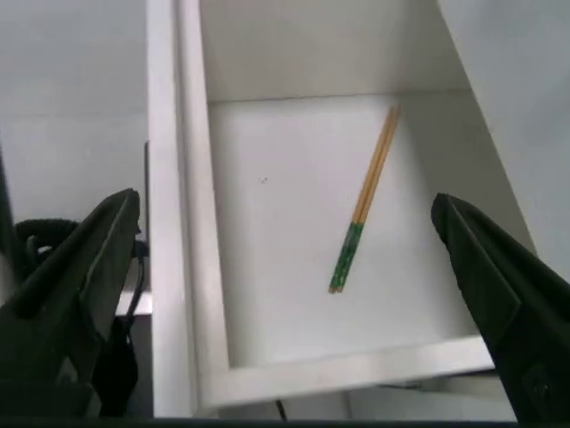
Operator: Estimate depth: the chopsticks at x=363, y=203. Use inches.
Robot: About 17.0 in from the camera.
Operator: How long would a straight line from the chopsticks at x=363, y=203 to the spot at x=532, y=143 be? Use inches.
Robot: It's about 8.6 in.
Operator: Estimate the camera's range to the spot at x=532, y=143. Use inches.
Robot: It's about 8.7 in away.
